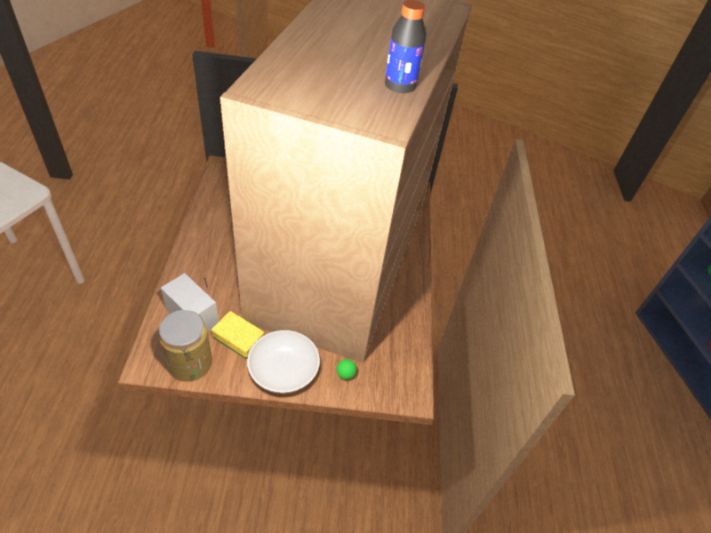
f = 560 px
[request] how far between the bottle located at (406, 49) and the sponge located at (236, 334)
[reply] 637 millimetres
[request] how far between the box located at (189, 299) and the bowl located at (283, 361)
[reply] 222 millimetres
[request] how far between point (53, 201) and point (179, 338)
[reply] 1857 millimetres
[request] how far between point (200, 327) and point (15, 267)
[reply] 1621 millimetres
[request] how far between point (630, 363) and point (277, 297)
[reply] 1696 millimetres
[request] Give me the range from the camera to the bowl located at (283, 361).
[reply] 1128 millimetres
